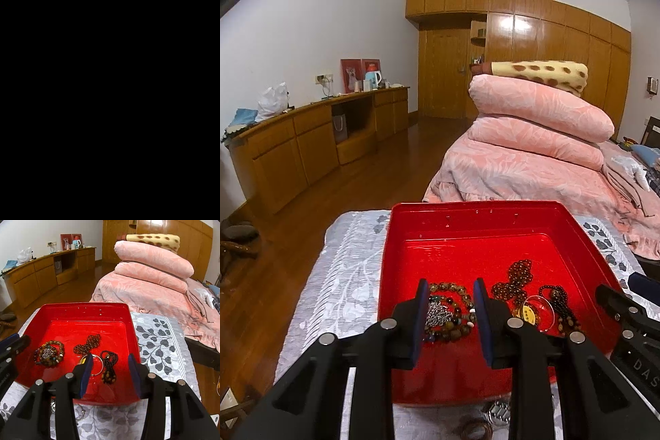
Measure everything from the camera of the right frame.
Need the closer of the wooden cabinet located at (309, 149) and the surface at (583, 190) to the camera.
1) the surface at (583, 190)
2) the wooden cabinet located at (309, 149)
Answer:
1)
Give me the range from the camera to the surface at (381, 338).
1) 65 mm
2) 43 mm
3) 101 mm
4) 155 mm
Answer:
1)
Compared with the red tray located at (478, 207), is the surface at (433, 192) closer to the camera?
1) Yes
2) No
Answer:
2)
Is the surface at (456, 206) farther from the camera than the surface at (318, 98), or is it the other way around?
1) the surface at (318, 98)
2) the surface at (456, 206)
Answer:
1)
Please tell me the depth of the surface at (343, 211) as seen from the camera.
1) 1209 mm
2) 661 mm
Answer:
1)
500 mm — is the surface at (607, 247) closer than that to the camera?
1) No
2) Yes
Answer:
2)
